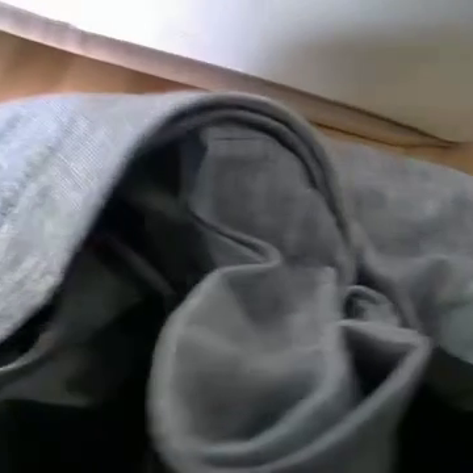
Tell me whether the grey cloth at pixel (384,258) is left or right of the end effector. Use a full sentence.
With respect to the fingers, the grey cloth at pixel (384,258) is located on the right.
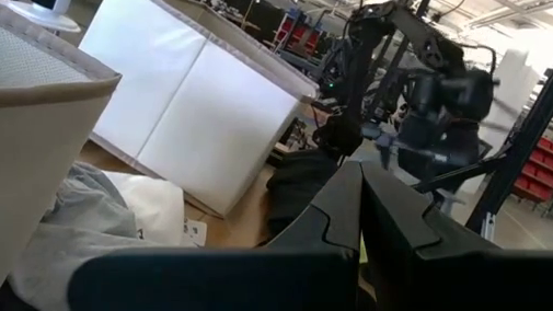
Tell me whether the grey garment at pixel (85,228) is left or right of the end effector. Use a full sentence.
With respect to the fingers, the grey garment at pixel (85,228) is located on the left.
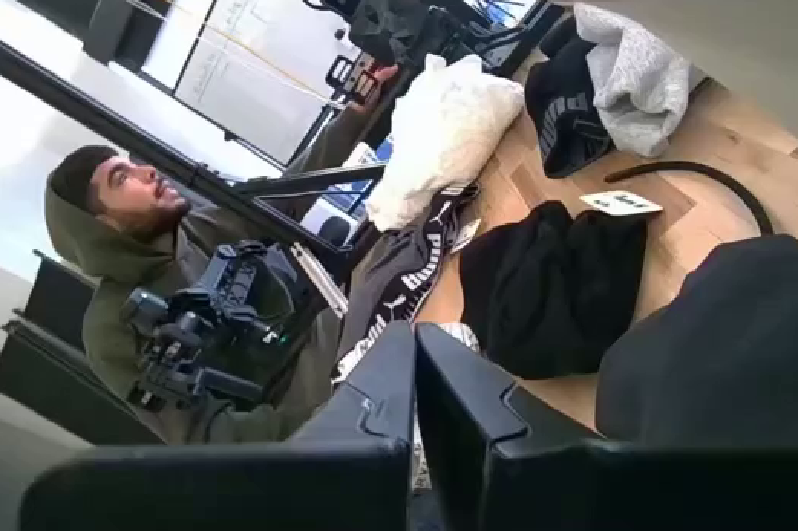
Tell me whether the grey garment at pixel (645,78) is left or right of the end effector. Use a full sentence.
With respect to the fingers, the grey garment at pixel (645,78) is located on the right.
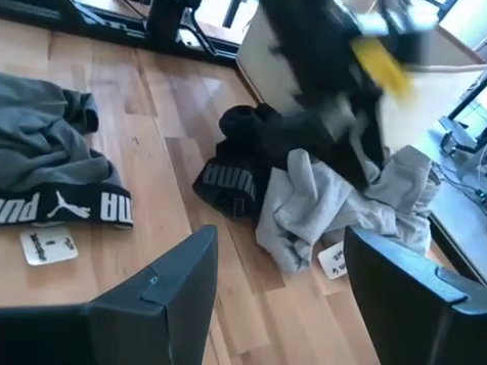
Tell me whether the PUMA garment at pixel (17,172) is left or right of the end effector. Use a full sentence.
With respect to the fingers, the PUMA garment at pixel (17,172) is located on the left.
